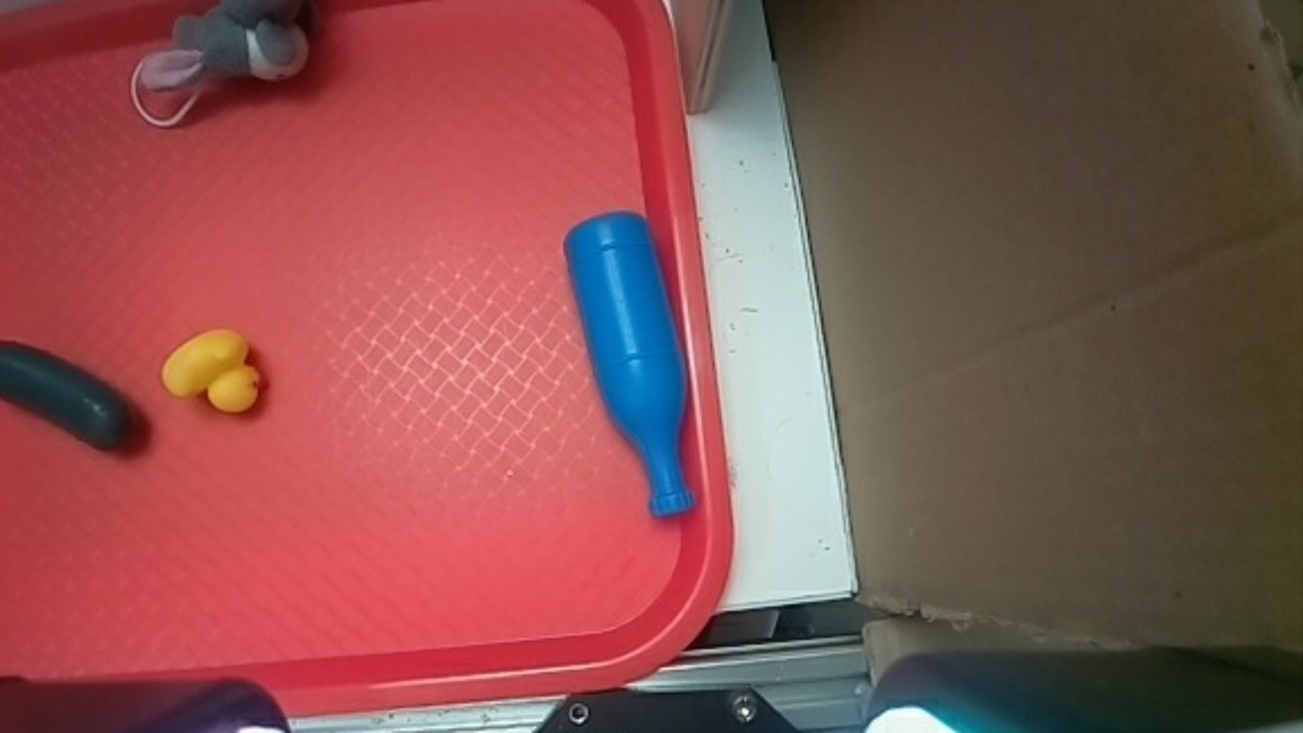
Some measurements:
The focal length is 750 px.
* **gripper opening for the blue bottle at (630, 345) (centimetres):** 3
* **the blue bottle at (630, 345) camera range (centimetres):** 27
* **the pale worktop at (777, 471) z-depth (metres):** 0.30
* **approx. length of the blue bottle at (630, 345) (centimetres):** 11
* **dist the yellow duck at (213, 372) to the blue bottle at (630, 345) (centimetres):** 16
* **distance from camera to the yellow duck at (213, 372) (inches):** 11
